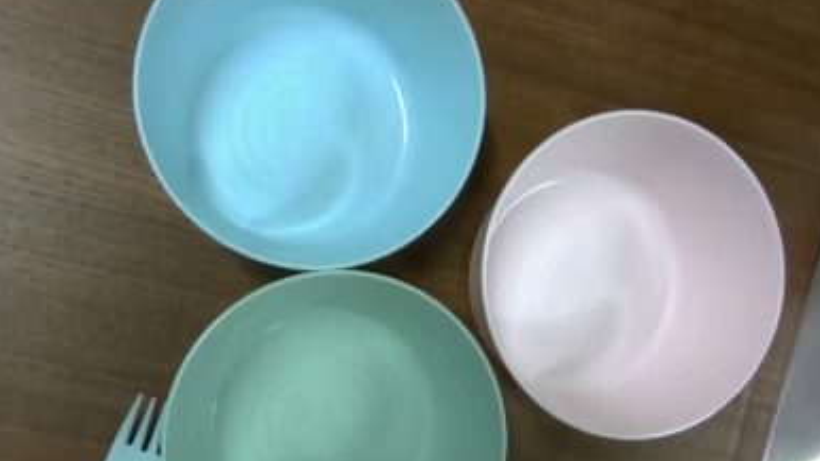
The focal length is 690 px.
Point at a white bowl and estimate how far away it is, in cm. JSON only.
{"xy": [627, 270], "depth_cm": 29.5}
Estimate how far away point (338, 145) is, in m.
0.277
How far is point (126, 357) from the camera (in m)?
0.270
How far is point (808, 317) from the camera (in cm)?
30.9
